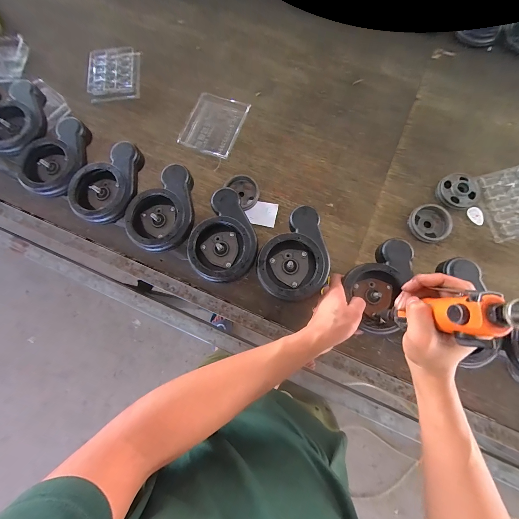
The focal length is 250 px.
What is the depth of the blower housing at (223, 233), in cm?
45.0
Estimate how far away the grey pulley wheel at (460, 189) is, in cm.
61.5
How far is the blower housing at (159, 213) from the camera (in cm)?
47.0
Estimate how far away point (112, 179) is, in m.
0.466
